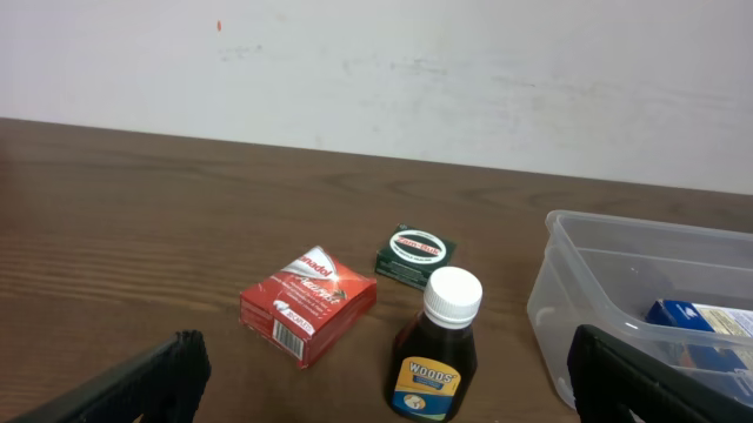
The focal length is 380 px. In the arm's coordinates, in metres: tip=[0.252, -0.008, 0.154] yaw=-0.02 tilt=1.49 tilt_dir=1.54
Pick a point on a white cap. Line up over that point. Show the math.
White cap: at (453, 291)
Going straight down, the gripper lands: below the image
Offset right in the image ~ 0.048 m
Offset up in the image ~ 0.089 m
Image right, in the arm's axes = (cos(yaw), sin(yaw)) = (cos(-0.02), sin(-0.02)) = (1.000, -0.020)
Image up, in the arm's axes = (-sin(yaw), cos(yaw)) = (0.020, 1.000)
Move = offset right * image right + offset up * image up = 0.048 * (1.000, -0.020) + 0.089 * (0.020, 1.000) = (0.050, 0.088) m
New position = tip + move = (0.252, -0.008) + (0.050, 0.088) = (0.302, 0.080) m
Length of the move = sqrt(0.050**2 + 0.088**2) = 0.101 m
Lined up to begin with (within 0.02 m)? 0.101 >= 0.02, so no
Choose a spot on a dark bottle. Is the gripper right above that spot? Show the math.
Dark bottle: at (432, 368)
Going straight down, the gripper lands: below the image
Offset right in the image ~ 0.046 m
Offset up in the image ~ 0.080 m
Image right, in the arm's axes = (cos(yaw), sin(yaw)) = (cos(-0.02), sin(-0.02)) = (1.000, -0.020)
Image up, in the arm's axes = (-sin(yaw), cos(yaw)) = (0.020, 1.000)
Move = offset right * image right + offset up * image up = 0.046 * (1.000, -0.020) + 0.080 * (0.020, 1.000) = (0.048, 0.079) m
New position = tip + move = (0.252, -0.008) + (0.048, 0.079) = (0.300, 0.071) m
Length of the move = sqrt(0.048**2 + 0.079**2) = 0.092 m
Lined up (within 0.02 m)? 0.092 >= 0.02, so no
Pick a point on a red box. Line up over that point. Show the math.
Red box: at (301, 307)
Going straight down, the gripper lands: below the image
Offset right in the image ~ -0.039 m
Offset up in the image ~ 0.140 m
Image right, in the arm's axes = (cos(yaw), sin(yaw)) = (cos(-0.02), sin(-0.02)) = (1.000, -0.020)
Image up, in the arm's axes = (-sin(yaw), cos(yaw)) = (0.020, 1.000)
Move = offset right * image right + offset up * image up = -0.039 * (1.000, -0.020) + 0.140 * (0.020, 1.000) = (-0.036, 0.141) m
New position = tip + move = (0.252, -0.008) + (-0.036, 0.141) = (0.216, 0.133) m
Length of the move = sqrt((-0.036)**2 + 0.141**2) = 0.146 m
Lined up to begin with (within 0.02 m)? 0.146 >= 0.02, so no
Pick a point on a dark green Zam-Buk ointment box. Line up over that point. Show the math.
Dark green Zam-Buk ointment box: at (417, 252)
Going straight down, the gripper lands: below the image
Offset right in the image ~ 0.056 m
Offset up in the image ~ 0.235 m
Image right, in the arm's axes = (cos(yaw), sin(yaw)) = (cos(-0.02), sin(-0.02)) = (1.000, -0.020)
Image up, in the arm's axes = (-sin(yaw), cos(yaw)) = (0.020, 1.000)
Move = offset right * image right + offset up * image up = 0.056 * (1.000, -0.020) + 0.235 * (0.020, 1.000) = (0.061, 0.234) m
New position = tip + move = (0.252, -0.008) + (0.061, 0.234) = (0.313, 0.226) m
Length of the move = sqrt(0.061**2 + 0.234**2) = 0.242 m
Lined up to begin with (within 0.02 m)? 0.242 >= 0.02, so no
